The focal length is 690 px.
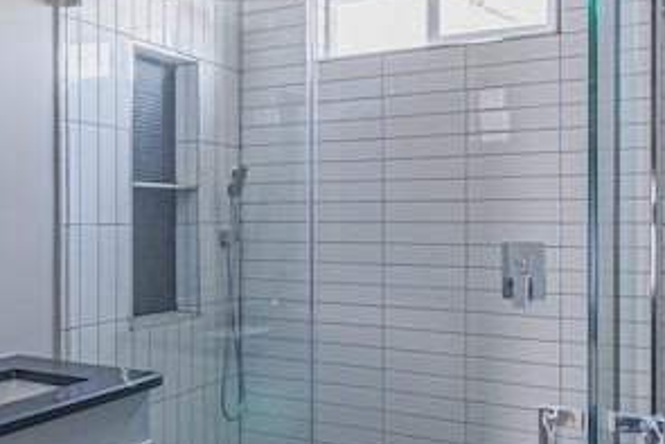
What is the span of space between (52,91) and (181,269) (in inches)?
26.3

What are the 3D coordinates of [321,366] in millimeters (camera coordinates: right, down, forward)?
(-50, 582, 2780)

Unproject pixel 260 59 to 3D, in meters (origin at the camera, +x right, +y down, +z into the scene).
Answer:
(-0.23, -0.50, 2.16)

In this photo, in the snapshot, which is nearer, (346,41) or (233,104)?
(233,104)

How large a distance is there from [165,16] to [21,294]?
0.99 metres

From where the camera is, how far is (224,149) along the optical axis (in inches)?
86.8

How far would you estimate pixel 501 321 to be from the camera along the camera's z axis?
2480 millimetres

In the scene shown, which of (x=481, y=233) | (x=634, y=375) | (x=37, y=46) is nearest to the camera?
(x=634, y=375)

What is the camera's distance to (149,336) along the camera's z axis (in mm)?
2204

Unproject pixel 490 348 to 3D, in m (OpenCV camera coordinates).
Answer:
(0.56, 0.45, 2.50)

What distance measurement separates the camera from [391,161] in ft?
8.77

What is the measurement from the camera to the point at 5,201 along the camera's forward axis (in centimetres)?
188

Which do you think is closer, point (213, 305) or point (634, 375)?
point (634, 375)

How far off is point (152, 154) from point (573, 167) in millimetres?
1409

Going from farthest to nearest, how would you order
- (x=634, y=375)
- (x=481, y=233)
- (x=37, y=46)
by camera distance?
(x=481, y=233), (x=37, y=46), (x=634, y=375)

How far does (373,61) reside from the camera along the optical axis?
2.72m

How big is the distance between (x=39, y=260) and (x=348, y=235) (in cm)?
120

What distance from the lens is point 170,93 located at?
7.39ft

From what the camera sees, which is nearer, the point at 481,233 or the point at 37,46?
the point at 37,46

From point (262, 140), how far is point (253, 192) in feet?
0.54

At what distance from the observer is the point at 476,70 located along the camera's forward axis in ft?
8.31

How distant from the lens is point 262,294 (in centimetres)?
219

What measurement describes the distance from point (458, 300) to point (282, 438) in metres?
0.82
